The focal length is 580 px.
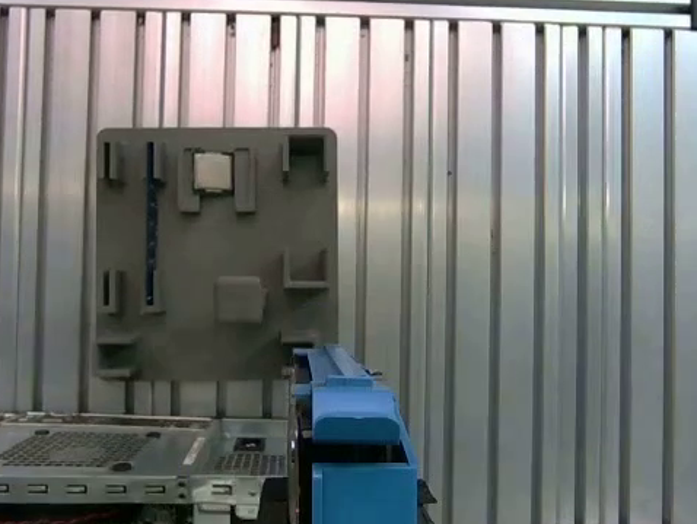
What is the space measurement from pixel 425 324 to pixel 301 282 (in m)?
0.124

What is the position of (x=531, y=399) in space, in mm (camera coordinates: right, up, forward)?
(162, -122, 522)

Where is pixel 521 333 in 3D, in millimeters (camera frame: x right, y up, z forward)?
(153, -64, 524)

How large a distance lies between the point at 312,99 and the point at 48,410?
35.6 cm

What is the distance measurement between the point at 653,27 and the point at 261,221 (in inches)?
15.83

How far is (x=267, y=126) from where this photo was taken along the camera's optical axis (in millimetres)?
512

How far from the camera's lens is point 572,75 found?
547 millimetres

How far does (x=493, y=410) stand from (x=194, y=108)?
0.376m

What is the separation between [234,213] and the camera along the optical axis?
0.495m

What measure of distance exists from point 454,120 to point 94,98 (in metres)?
0.322

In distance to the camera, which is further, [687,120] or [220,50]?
[687,120]

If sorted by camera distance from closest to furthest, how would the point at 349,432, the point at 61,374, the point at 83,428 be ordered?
the point at 349,432
the point at 83,428
the point at 61,374

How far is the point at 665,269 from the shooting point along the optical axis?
0.545 meters

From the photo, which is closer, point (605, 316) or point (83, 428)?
point (83, 428)

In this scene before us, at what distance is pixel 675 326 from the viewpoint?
54.1cm

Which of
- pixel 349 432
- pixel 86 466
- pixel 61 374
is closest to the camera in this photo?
pixel 349 432

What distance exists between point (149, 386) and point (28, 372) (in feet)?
0.345

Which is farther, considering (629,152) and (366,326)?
(629,152)

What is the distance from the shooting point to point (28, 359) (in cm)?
47.6

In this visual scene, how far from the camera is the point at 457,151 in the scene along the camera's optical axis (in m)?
0.530

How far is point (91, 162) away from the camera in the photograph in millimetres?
494

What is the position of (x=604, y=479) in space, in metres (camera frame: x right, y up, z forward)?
(0.228, -0.194, 0.525)

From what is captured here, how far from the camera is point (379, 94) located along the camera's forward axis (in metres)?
0.526
